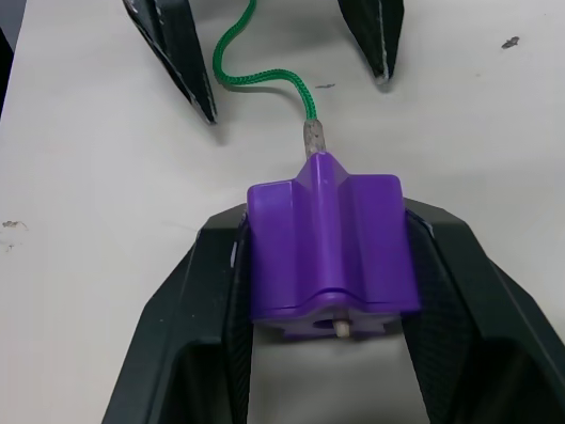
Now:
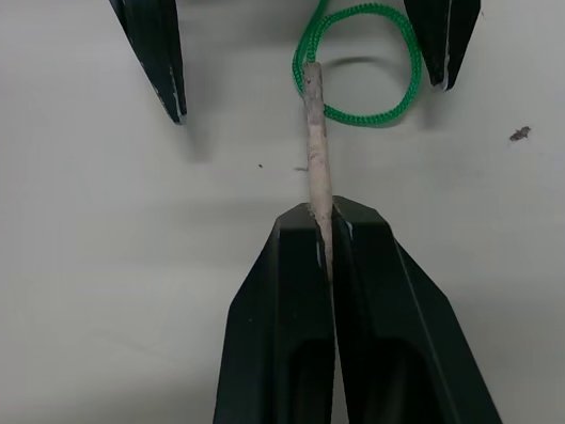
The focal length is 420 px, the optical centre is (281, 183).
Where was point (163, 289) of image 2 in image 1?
[216, 154]
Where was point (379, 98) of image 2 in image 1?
hidden
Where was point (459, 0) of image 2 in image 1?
moved
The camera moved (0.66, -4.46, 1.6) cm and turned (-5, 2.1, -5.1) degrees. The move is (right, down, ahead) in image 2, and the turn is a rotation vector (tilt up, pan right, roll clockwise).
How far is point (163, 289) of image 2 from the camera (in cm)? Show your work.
Same point in image 1: (216, 154)
Lens distortion: small
Without the rotation = (216, 154) rotated by (5, -2.1, 5.1) degrees = (204, 110)
Shift in y = 110 − 289 = -179 px
Pixels from centre = 110 − 183 = -73 px
Depth = (focal length × move down − pixels from centre × move ahead) ÷ shift = (420 × (-4.46) − (-73) × 1.6) ÷ (-179) = (-1873.2 − (-116.8)) ÷ (-179) = -1756.4 ÷ (-179) = 9.8 cm
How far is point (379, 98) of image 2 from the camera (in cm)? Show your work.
Same point in image 1: hidden, so can't triangulate
Depth by eye ≈ 11.6 cm
